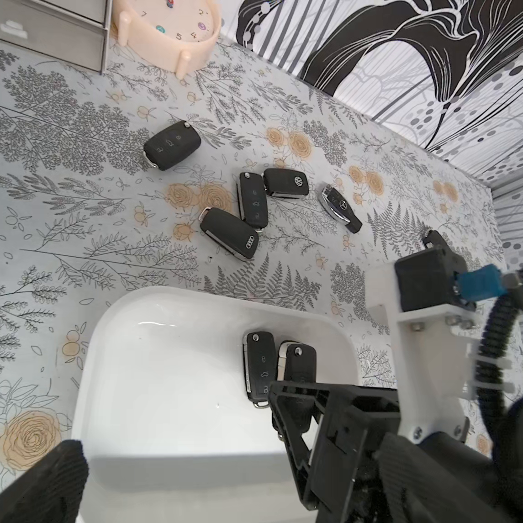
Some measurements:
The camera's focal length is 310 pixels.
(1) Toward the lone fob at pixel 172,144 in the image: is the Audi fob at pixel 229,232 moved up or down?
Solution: Up.
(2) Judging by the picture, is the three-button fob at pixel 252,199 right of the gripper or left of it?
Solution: Right.
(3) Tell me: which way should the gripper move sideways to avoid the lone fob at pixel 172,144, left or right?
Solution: Right.
